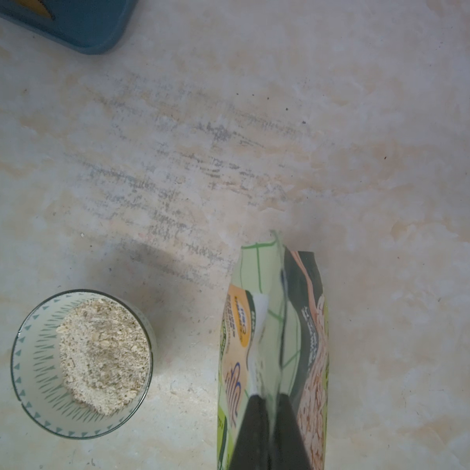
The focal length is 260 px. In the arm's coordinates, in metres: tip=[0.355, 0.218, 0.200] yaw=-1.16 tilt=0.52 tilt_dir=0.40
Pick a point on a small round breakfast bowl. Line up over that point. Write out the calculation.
Small round breakfast bowl: pixel (68, 418)
Spot straight below the gripper: (275, 309)
Error right in the image ≈ -0.178 m
Error up in the image ≈ -0.080 m
Image right, in the arm's axes = (cos(yaw), sin(yaw)) = (cos(-1.16), sin(-1.16)) = (0.399, -0.917)
Image up, in the arm's axes = (-sin(yaw), cos(yaw)) = (0.917, 0.399)
Move = error right × image right + error up × image up = -0.178 × (0.399, -0.917) + (-0.080) × (0.917, 0.399) = (-0.144, 0.131) m
New position = tip + move = (0.355, 0.218) + (-0.144, 0.131) = (0.211, 0.349) m
Length of the move = √((-0.144)² + 0.131²) = 0.195 m
Lined up before the move (within 0.02 m)? 0.195 ≥ 0.02, so no
